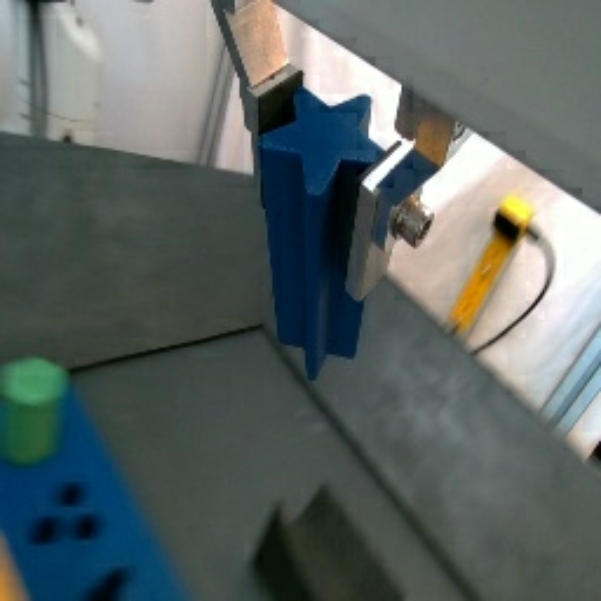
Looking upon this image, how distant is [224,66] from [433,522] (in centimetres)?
92.0

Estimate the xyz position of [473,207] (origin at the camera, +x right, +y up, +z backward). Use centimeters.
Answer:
(30.6, 12.2, -62.3)

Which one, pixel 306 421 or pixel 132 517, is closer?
pixel 132 517

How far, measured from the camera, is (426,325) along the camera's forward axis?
23.36 inches

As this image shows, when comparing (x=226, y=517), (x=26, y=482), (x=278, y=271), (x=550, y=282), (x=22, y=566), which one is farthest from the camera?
(x=550, y=282)

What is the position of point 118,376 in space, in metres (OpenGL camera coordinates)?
(-0.218, -0.069, -0.457)

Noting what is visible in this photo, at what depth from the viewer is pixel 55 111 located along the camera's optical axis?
0.516m

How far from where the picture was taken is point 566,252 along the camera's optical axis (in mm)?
554

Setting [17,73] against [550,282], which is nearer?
[17,73]

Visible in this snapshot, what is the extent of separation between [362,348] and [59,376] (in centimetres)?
42.9

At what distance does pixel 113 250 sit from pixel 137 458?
8.03 inches

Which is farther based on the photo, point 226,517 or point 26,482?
point 226,517

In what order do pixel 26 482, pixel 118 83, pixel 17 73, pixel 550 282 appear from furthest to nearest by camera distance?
pixel 118 83 > pixel 550 282 > pixel 17 73 > pixel 26 482

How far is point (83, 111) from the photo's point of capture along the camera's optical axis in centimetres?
53.9

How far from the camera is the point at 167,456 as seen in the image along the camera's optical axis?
0.412 m

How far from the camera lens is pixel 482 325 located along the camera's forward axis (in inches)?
25.09

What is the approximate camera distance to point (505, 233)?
56.4 cm

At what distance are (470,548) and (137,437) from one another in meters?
0.424

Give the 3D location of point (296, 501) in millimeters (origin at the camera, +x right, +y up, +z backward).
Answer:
(4, -180, -443)

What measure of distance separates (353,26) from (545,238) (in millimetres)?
615

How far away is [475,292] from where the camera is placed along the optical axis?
0.606m

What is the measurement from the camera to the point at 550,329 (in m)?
0.574

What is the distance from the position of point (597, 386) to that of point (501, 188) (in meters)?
0.258
